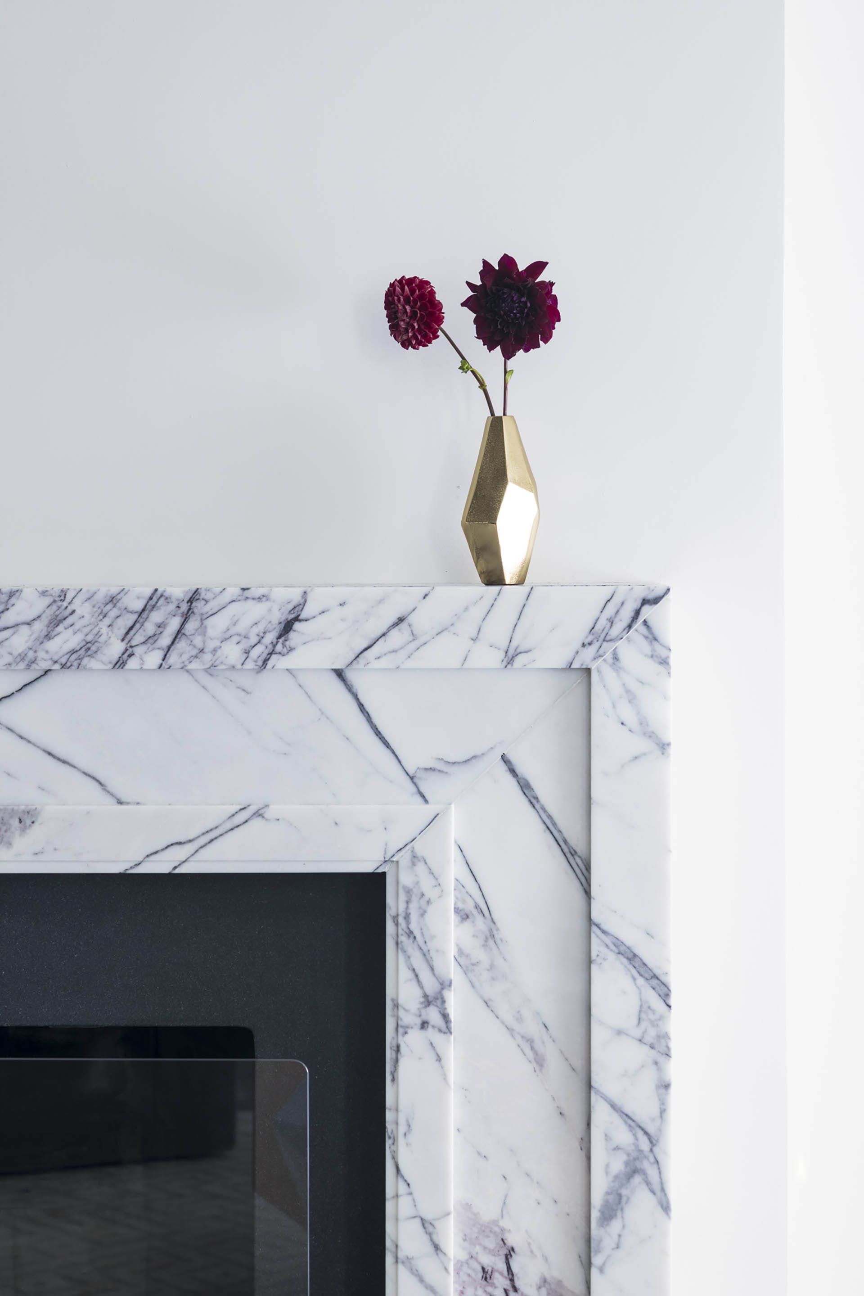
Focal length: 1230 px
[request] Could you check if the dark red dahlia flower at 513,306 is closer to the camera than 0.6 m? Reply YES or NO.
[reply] NO.
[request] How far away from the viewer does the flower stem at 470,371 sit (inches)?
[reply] ~53.2 in.
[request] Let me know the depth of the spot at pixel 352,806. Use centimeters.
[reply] ~132.8 cm.
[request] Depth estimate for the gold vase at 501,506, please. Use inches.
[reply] ~51.7 in.
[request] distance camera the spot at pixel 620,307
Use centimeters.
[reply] ~145.6 cm.
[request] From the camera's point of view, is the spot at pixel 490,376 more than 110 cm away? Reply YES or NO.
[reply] YES.
